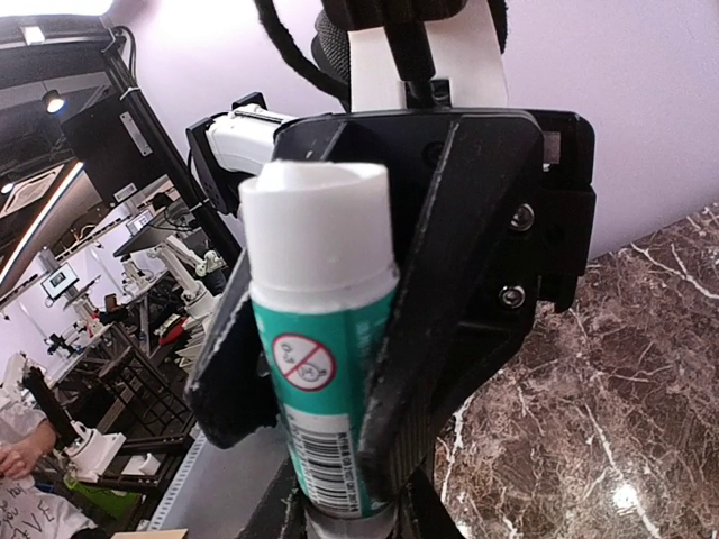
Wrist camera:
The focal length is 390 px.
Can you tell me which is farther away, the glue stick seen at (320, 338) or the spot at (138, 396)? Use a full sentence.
Of the glue stick seen at (320, 338) and the spot at (138, 396), the one sitting further away is the spot at (138, 396).
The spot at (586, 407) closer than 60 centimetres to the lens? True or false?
True.
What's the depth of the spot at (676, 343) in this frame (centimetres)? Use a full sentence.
The spot at (676, 343) appears at a camera distance of 31.9 centimetres.
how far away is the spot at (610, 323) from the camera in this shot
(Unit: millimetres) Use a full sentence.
The estimated depth of the spot at (610, 323) from the camera is 407 millimetres.
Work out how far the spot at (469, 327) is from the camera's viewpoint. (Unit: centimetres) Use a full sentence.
The spot at (469, 327) is at a depth of 9.4 centimetres.
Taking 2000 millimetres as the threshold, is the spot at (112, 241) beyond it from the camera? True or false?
True.
